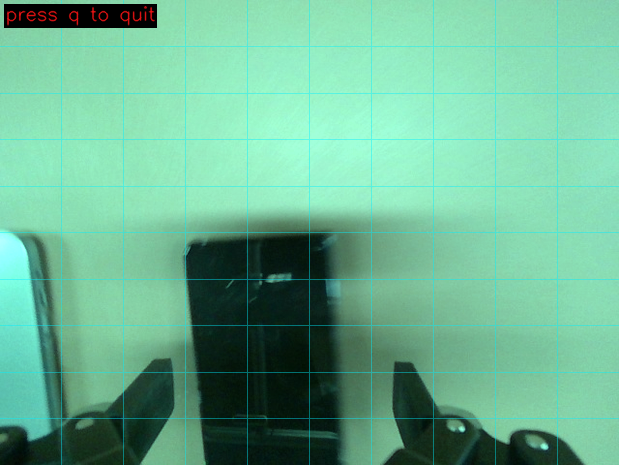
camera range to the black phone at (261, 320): 7.1 inches
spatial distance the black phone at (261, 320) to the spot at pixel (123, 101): 5.1 inches
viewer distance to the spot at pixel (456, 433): 4.0 inches
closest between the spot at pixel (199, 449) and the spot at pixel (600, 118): the spot at pixel (600, 118)
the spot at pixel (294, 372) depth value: 7.1 inches
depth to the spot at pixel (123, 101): 7.3 inches
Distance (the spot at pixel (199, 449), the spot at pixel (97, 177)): 6.1 inches
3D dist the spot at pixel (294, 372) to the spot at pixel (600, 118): 7.4 inches
